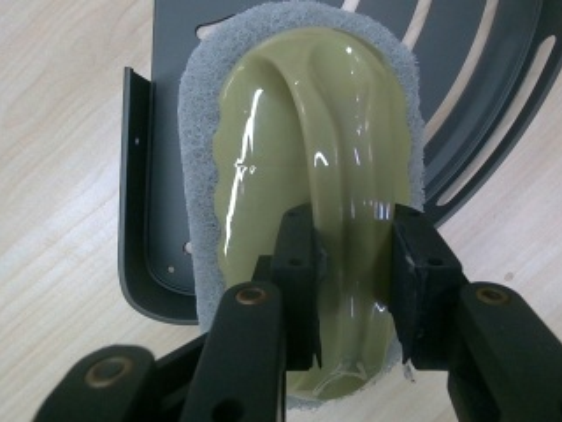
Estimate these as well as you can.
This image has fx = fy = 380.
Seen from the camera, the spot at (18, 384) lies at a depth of 0.242 m.
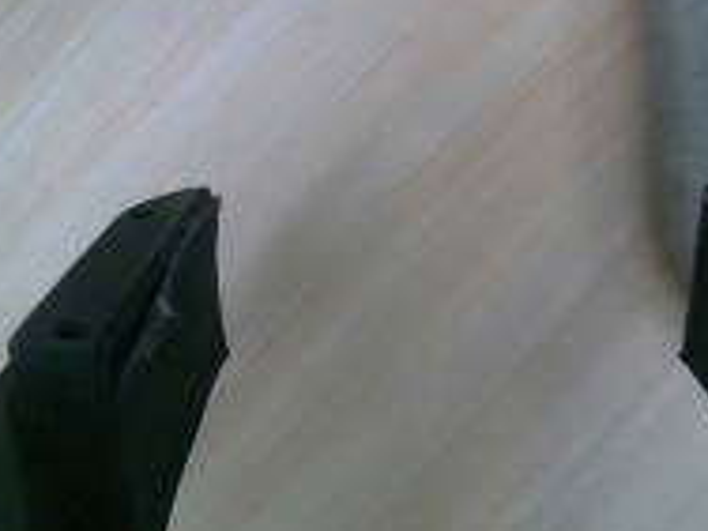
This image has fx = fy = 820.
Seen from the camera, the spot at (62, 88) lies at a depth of 0.144 m.
